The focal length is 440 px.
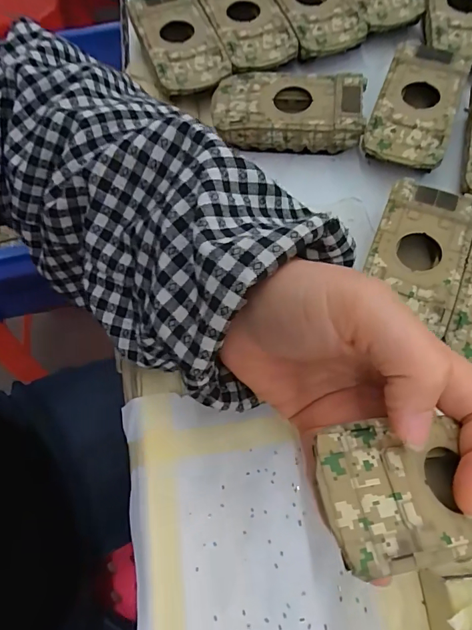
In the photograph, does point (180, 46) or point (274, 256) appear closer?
point (274, 256)

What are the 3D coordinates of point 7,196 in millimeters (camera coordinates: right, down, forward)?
(-137, -68, 283)

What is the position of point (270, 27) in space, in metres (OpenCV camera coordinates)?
(0.025, -0.193, 0.329)

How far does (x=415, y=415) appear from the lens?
136 millimetres

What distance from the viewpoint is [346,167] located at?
302 mm

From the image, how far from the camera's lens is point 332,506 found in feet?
0.431

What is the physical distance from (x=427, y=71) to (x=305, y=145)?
0.093m

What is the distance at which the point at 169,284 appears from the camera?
175mm

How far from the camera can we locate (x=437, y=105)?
288mm

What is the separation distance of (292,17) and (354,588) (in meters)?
0.362

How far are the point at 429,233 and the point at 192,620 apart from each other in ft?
0.757

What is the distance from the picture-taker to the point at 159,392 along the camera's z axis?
0.760 ft

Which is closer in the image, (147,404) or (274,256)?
(274,256)

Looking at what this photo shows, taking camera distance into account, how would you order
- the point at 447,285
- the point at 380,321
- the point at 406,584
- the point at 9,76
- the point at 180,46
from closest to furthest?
the point at 380,321 → the point at 406,584 → the point at 447,285 → the point at 9,76 → the point at 180,46

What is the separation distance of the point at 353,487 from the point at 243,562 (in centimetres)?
9.0

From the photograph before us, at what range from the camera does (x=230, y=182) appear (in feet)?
0.610

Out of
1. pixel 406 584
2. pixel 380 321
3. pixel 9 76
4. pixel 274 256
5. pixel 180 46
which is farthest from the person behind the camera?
pixel 180 46

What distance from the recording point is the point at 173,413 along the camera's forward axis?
228 millimetres

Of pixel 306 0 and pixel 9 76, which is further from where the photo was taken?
pixel 306 0

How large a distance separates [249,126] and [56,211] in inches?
5.35

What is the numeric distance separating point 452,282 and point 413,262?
23 millimetres

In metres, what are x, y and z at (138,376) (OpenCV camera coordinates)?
(-0.054, 0.037, 0.247)

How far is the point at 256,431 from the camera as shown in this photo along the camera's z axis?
223 millimetres
